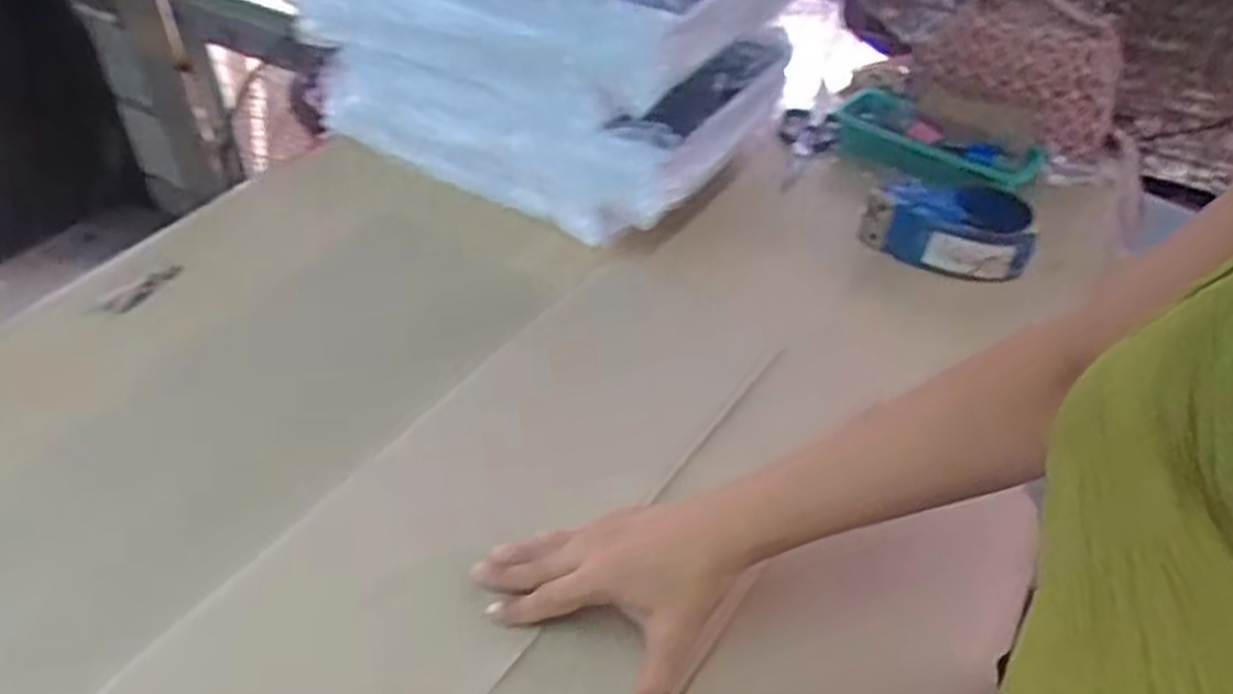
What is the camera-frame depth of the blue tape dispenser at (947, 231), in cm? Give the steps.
Edges: (863, 212), (1035, 247)
Real size across the view: about 17.5 cm
Size in pixels = sqrt((1035 - 863)^2 + (247 - 212)^2) = 176 px
Focal length: about 880 px
Distance from the camera = focal length * real size / size in pixels = 880 * 17.5 / 176 = 87.5 cm
